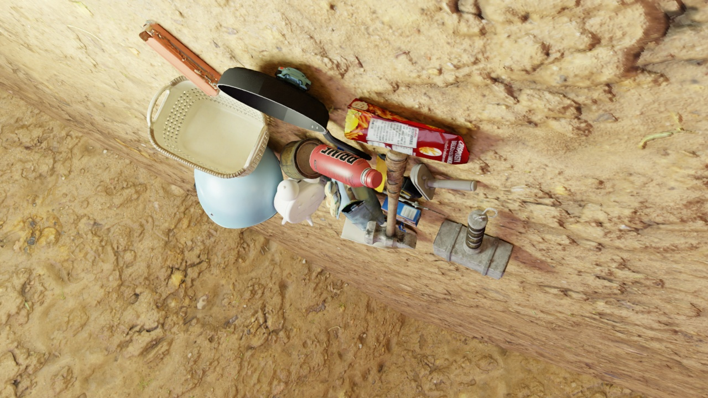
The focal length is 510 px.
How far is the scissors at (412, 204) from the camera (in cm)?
115.0
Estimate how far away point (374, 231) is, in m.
1.42
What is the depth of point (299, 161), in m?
1.09
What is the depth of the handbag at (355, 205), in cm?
121.6
